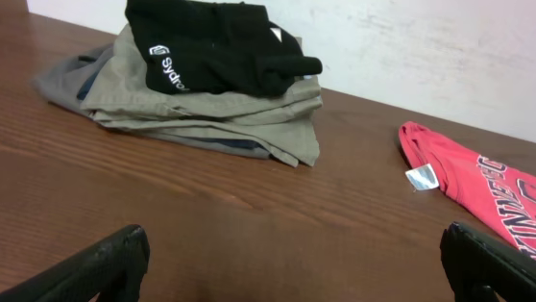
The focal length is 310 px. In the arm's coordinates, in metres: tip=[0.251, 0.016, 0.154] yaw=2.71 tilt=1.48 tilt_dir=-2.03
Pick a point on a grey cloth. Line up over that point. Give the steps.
Grey cloth: at (58, 85)
Spot straight below the gripper: below the image
Gap right in the image ≈ -0.258 m
Gap up in the image ≈ 0.279 m
Image right, in the arm's axes = (cos(yaw), sin(yaw)) = (cos(2.71), sin(2.71)) = (-0.908, 0.418)
Image up, in the arm's axes = (-sin(yaw), cos(yaw)) = (-0.418, -0.908)
Move = gap right · image right + gap up · image up = -0.258 · (-0.908, 0.418) + 0.279 · (-0.418, -0.908) = (0.118, -0.361) m
Target = tip + move = (0.251, 0.016) + (0.118, -0.361) = (0.369, -0.345) m
Length of the move = √(0.118² + (-0.361)²) = 0.380 m
Already lined up (within 0.02 m)? 0.380 ≥ 0.02, so no
